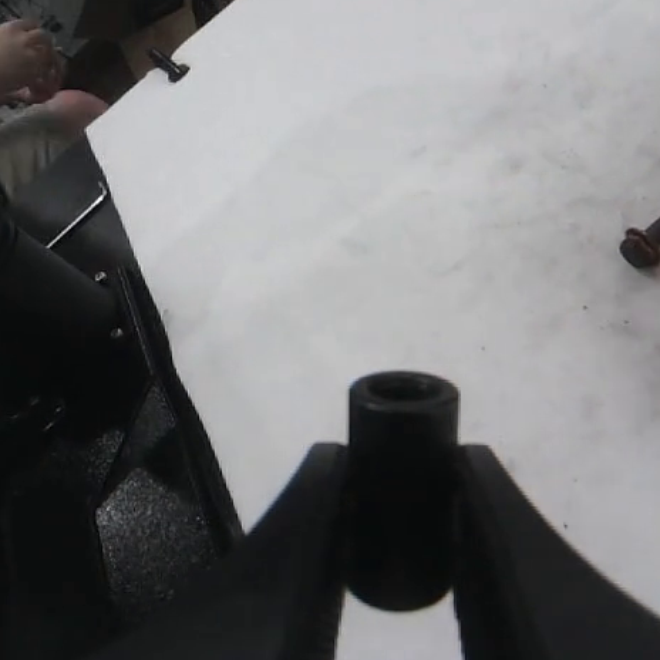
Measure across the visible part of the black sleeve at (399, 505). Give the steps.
Actual size ≈ 3.7 cm
Edges: (394, 611), (407, 371)
Apparent size = √((407 - 394)² + (611 - 371)²) = 240 px
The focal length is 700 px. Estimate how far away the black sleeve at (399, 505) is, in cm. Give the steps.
Depth = focal length × actual size / apparent size = 700 × 3.7 / 240 = 10.8 cm
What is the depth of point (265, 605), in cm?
7.1
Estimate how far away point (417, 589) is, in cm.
10.9
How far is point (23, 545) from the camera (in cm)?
41.0
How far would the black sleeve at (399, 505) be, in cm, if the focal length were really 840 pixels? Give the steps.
Depth = focal length × actual size / apparent size = 840 × 3.7 / 240 = 12.9 cm
